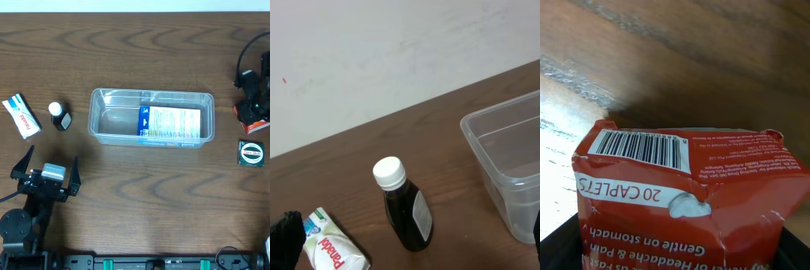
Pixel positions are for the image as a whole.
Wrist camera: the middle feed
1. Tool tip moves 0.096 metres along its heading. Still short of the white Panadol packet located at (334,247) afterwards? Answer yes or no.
yes
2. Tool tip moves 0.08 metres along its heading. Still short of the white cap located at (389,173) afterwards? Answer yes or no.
yes
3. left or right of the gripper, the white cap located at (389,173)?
left
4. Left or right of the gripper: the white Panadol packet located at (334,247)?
left
